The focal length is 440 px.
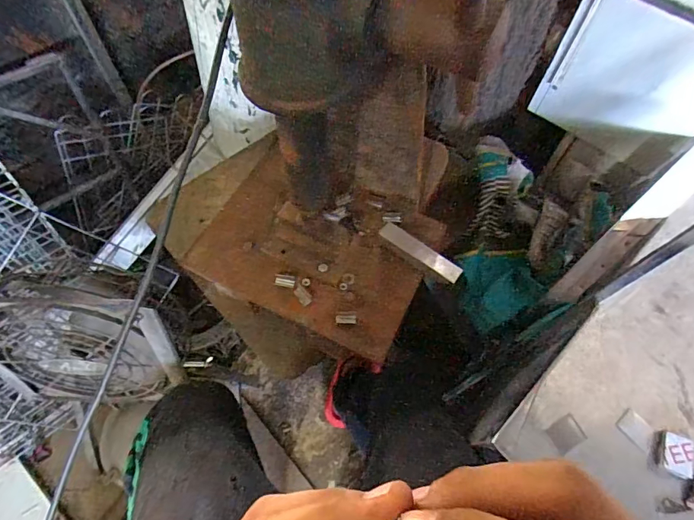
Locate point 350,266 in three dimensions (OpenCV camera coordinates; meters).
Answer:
(0.005, 0.009, 0.608)

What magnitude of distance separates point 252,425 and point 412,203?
0.704 meters

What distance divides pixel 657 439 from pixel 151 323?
0.578 meters

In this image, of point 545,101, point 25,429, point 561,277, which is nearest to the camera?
point 561,277

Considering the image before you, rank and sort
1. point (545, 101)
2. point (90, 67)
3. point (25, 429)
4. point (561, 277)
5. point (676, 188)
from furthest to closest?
point (25, 429) > point (90, 67) > point (545, 101) > point (561, 277) > point (676, 188)

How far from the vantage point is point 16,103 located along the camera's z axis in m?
0.868

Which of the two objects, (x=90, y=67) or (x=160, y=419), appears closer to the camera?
(x=160, y=419)

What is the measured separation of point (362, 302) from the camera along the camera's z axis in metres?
0.588

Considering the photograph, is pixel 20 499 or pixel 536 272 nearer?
pixel 536 272

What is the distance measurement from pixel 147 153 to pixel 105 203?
165mm

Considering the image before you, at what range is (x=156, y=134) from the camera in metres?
1.067

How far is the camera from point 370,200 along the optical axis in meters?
0.666

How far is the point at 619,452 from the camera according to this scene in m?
0.428

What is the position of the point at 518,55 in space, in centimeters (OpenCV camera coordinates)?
(27.2, -32.4, 70.2)

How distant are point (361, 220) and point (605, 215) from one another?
14.48 inches

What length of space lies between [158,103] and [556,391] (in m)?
0.987

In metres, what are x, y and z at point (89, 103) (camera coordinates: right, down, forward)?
(-0.546, -0.331, 0.939)

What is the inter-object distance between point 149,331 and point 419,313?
1.384 ft

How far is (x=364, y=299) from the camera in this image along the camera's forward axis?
59.0 centimetres

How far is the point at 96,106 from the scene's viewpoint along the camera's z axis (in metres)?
0.956

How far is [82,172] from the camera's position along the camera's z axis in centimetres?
101.9

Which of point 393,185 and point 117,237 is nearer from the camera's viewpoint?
point 393,185

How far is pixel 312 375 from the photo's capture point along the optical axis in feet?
3.722
